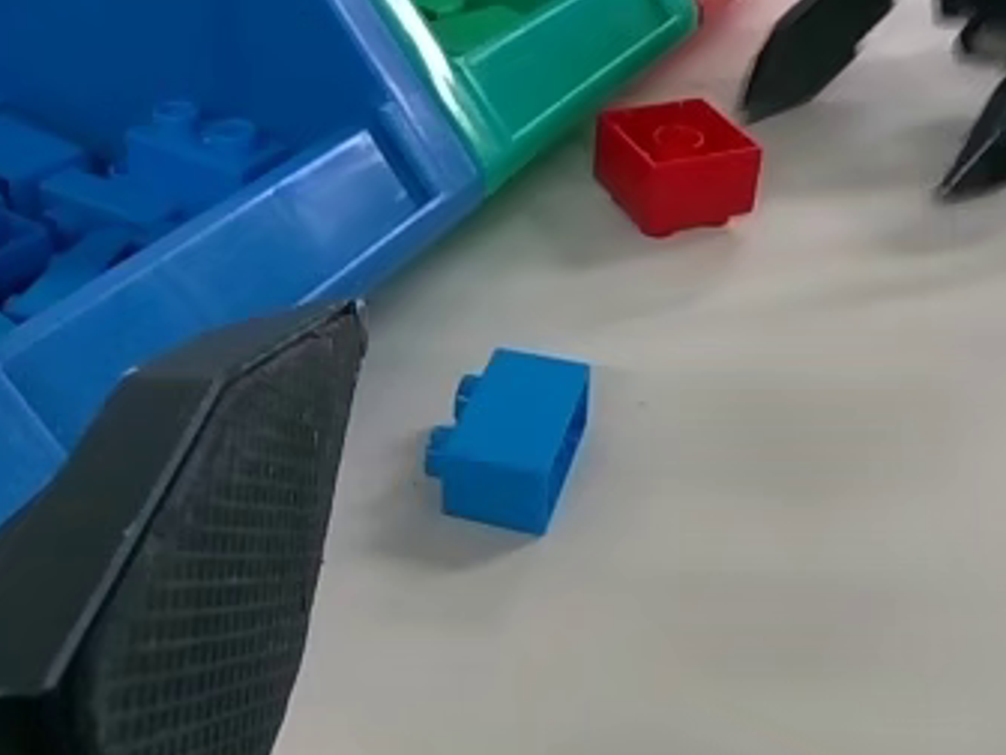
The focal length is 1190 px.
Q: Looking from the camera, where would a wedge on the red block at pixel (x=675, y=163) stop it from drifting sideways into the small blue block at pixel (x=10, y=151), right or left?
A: left
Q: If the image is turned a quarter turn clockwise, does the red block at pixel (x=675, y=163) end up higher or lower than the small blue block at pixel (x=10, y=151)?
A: lower
